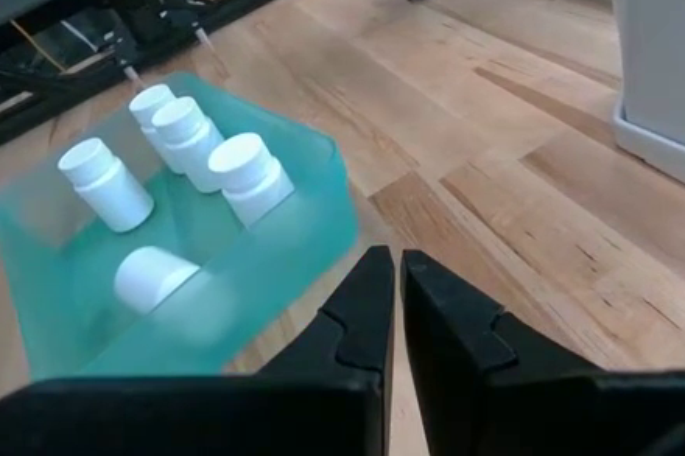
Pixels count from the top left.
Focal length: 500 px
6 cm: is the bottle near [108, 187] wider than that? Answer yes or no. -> No.
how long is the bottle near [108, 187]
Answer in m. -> 0.08 m.
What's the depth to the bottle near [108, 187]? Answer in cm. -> 38 cm.
